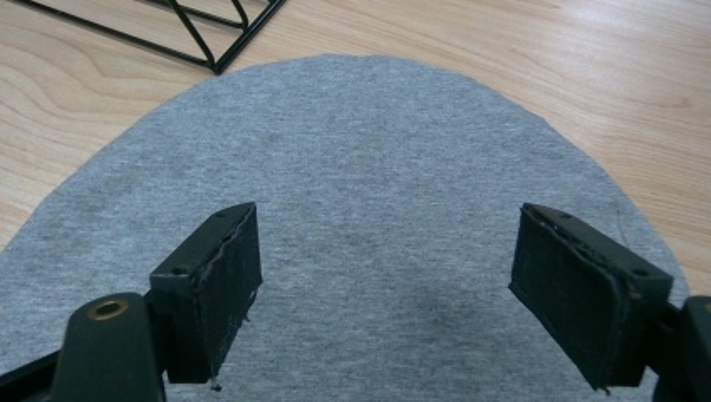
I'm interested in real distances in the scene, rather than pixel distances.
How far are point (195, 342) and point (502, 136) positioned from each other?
0.489ft

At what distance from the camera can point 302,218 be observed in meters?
0.14

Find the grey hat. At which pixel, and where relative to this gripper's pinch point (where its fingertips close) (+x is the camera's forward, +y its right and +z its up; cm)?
(352, 168), offset (4.2, -1.0, 2.0)

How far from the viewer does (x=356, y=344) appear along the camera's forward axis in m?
0.12

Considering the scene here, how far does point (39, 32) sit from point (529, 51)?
264 millimetres

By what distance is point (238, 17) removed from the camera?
203mm

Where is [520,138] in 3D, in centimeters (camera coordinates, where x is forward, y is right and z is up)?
(16.6, 7.6, 2.9)

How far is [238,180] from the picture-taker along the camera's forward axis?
148mm

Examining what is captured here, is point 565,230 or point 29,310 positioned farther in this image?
point 29,310

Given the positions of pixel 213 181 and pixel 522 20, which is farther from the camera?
pixel 522 20

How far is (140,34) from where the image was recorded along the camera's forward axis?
0.630 ft

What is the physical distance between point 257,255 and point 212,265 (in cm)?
2.7

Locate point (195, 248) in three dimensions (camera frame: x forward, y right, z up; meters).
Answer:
(0.074, -0.033, -0.010)

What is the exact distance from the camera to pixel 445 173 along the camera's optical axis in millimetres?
156

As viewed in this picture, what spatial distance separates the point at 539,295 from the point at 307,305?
0.240ft

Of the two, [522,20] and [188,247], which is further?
[522,20]

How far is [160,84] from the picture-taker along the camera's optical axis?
17.5 cm

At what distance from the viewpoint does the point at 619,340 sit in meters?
0.06
